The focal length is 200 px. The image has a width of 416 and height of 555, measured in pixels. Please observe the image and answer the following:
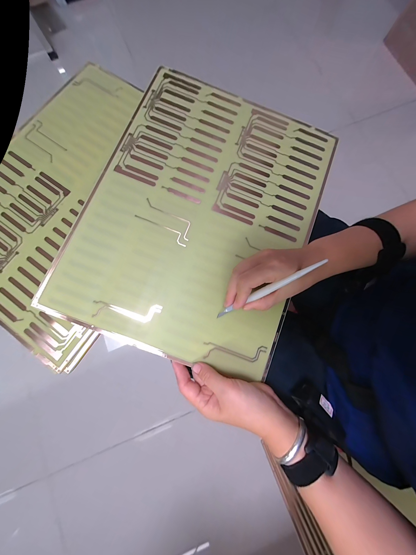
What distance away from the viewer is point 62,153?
339 millimetres

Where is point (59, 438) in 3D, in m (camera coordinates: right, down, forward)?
(-0.492, 0.534, 0.677)

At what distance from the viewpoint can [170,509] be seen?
708 mm

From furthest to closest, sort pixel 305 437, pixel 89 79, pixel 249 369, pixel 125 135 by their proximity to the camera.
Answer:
pixel 89 79 → pixel 125 135 → pixel 249 369 → pixel 305 437

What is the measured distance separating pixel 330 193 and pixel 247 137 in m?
1.00

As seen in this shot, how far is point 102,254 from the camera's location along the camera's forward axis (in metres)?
0.28

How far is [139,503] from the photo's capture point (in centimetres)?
68.9

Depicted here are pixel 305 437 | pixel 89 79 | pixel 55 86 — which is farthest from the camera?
pixel 55 86

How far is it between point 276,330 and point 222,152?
0.945ft

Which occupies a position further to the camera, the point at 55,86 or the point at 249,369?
the point at 55,86

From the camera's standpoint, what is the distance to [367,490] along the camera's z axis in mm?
218

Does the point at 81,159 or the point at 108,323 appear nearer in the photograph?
the point at 108,323

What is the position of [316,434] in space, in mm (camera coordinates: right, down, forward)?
(126, 183, 238)

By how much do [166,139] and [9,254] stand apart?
29.6 centimetres

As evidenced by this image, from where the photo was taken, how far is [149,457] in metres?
0.76

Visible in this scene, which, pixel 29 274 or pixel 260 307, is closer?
pixel 260 307

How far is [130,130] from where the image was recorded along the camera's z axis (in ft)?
1.04

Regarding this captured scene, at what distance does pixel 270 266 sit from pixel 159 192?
0.20m

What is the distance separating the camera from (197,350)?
28.0 cm

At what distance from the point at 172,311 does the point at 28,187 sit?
30.8 cm

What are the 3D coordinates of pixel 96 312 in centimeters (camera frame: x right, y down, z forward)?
(-15.1, 4.7, 27.5)

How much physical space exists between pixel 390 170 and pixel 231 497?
5.300 feet

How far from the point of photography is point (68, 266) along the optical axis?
27.9 centimetres
